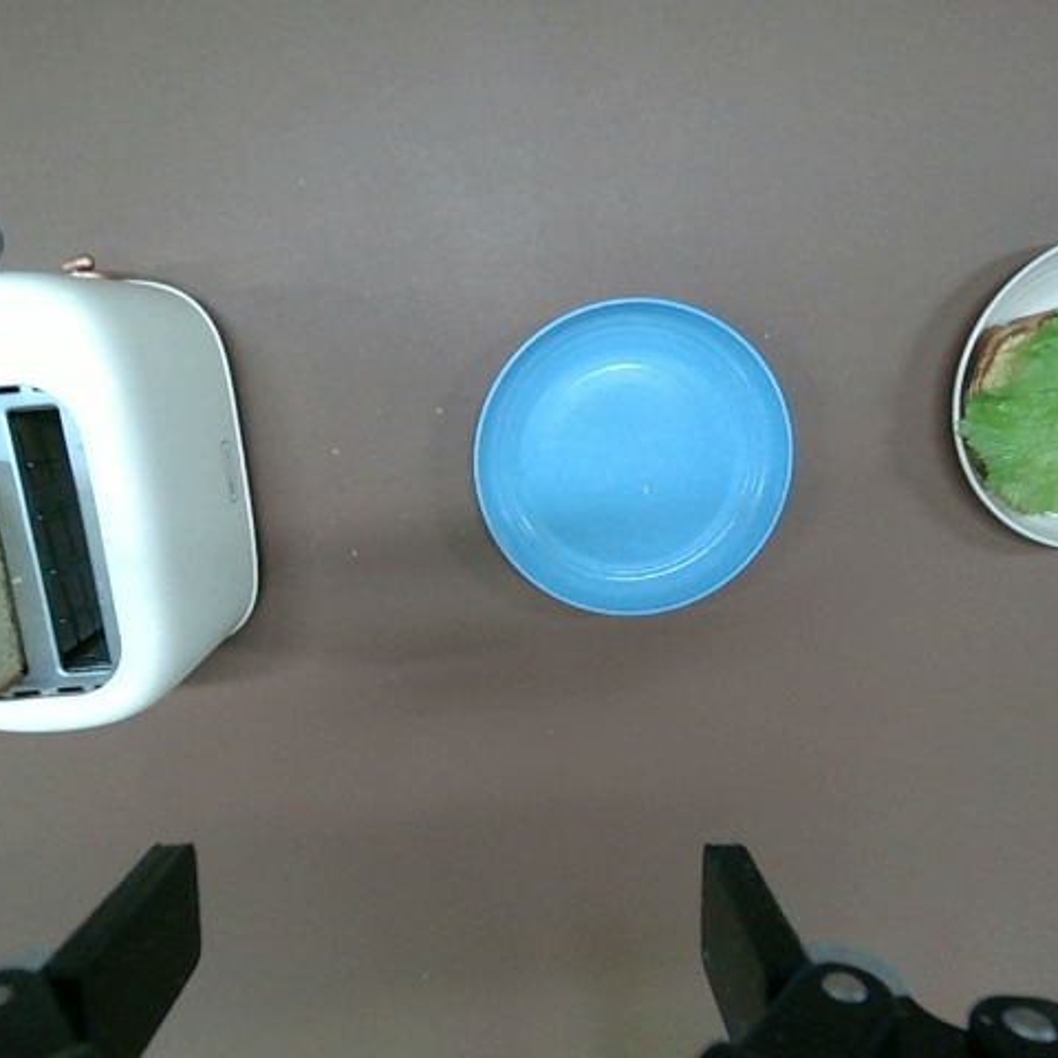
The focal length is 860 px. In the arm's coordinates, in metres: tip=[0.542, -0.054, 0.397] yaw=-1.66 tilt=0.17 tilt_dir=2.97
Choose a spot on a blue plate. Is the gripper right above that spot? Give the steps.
Blue plate: at (635, 439)
Going straight down, the gripper lands at: (498, 482)
Offset right in the picture ≈ 0.087 m
Offset up in the picture ≈ 0.024 m
Picture right, in the arm's axes = (cos(yaw), sin(yaw)) = (cos(-1.66), sin(-1.66)) = (-0.089, -0.996)
Picture up, in the arm's axes = (-sin(yaw), cos(yaw)) = (0.996, -0.089)
Move = offset right · picture right + offset up · picture up = 0.087 · (-0.089, -0.996) + 0.024 · (0.996, -0.089) = (0.016, -0.089) m
Goal = tip + move = (0.542, -0.054) + (0.016, -0.089) = (0.558, -0.143) m
Distance to move = √(0.016² + (-0.089)²) = 0.090 m
Lined up (within 0.02 m)? 0.090 ≥ 0.02, so no
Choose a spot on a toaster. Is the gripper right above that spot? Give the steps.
Toaster: at (87, 380)
Going straight down, the gripper lands at: (498, 482)
Offset right in the picture ≈ -0.183 m
Offset up in the picture ≈ 0.078 m
Picture right, in the arm's axes = (cos(yaw), sin(yaw)) = (cos(-1.66), sin(-1.66)) = (-0.089, -0.996)
Picture up, in the arm's axes = (-sin(yaw), cos(yaw)) = (0.996, -0.089)
Move = offset right · picture right + offset up · picture up = -0.183 · (-0.089, -0.996) + 0.078 · (0.996, -0.089) = (0.094, 0.175) m
Goal = tip + move = (0.542, -0.054) + (0.094, 0.175) = (0.636, 0.121) m
Distance to move = √(0.094² + 0.175²) = 0.199 m
Lined up (within 0.02 m)? 0.199 ≥ 0.02, so no
